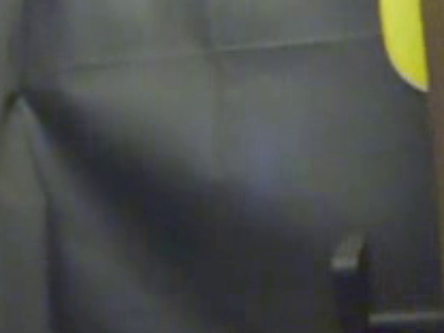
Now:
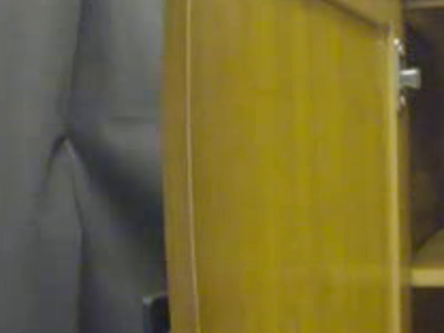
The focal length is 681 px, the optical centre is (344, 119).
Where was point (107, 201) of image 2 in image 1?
[72, 161]
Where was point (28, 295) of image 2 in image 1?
out of view
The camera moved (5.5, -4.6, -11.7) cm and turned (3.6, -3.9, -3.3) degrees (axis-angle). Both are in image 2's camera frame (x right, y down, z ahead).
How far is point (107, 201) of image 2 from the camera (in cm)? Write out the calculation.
In image 1: (72, 161)
Lens distortion: too large to triangulate
Depth by eye ≈ 114.1 cm
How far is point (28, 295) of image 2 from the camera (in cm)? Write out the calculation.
In image 1: out of view, so can't triangulate
Depth by eye ≈ 97.5 cm
